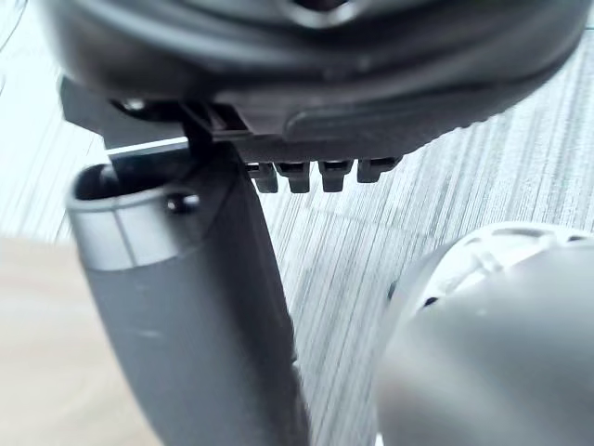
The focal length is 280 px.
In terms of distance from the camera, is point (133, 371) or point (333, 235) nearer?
point (133, 371)

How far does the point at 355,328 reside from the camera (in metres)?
0.592

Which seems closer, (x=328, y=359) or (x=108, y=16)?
(x=108, y=16)

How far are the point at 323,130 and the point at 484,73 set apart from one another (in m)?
0.028

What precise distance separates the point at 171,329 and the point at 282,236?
65.8cm

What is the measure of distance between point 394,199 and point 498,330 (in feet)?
1.645

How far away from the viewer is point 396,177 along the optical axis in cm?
62.8

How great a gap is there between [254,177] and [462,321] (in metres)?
0.142

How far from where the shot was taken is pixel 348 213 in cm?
65.3

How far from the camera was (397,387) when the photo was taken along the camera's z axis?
0.542 ft

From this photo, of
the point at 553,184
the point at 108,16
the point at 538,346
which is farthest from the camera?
the point at 553,184

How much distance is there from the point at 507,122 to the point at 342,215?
0.385m

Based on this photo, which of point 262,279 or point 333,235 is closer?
point 262,279

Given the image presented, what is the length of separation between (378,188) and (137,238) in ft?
2.080

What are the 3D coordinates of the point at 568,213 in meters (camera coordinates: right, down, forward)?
(0.478, -0.025, 0.499)

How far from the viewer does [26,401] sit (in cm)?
22.1

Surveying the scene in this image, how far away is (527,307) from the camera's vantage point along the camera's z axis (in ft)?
0.490

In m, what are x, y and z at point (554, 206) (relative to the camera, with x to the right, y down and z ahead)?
(0.460, -0.037, 0.508)

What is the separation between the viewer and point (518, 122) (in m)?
0.560

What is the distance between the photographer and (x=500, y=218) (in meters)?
0.537

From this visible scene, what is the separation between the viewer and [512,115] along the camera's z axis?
56.6 cm

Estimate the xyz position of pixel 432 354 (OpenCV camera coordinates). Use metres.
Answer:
(0.073, 0.072, 0.158)

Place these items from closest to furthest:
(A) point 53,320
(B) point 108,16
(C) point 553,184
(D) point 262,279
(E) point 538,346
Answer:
(B) point 108,16, (D) point 262,279, (E) point 538,346, (A) point 53,320, (C) point 553,184
